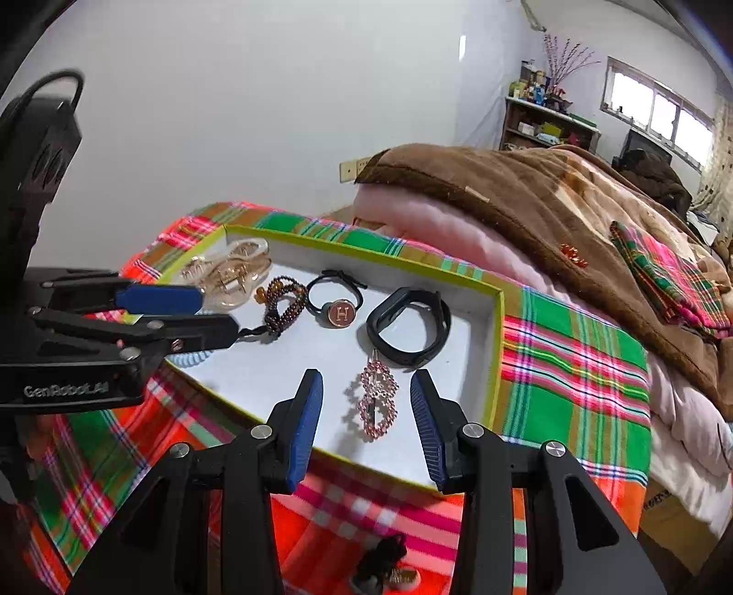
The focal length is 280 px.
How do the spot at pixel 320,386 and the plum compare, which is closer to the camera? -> No plum in this image
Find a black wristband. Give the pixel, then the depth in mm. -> 408,327, 212 millimeters
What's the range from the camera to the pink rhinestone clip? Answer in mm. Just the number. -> 170
